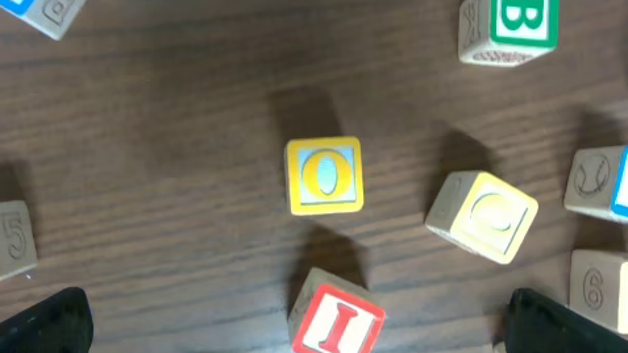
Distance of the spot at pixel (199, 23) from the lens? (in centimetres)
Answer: Around 19.5cm.
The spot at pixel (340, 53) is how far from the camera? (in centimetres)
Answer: The spot at pixel (340, 53) sits about 20.3cm away.
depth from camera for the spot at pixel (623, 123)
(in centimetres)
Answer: That's 22.0cm.
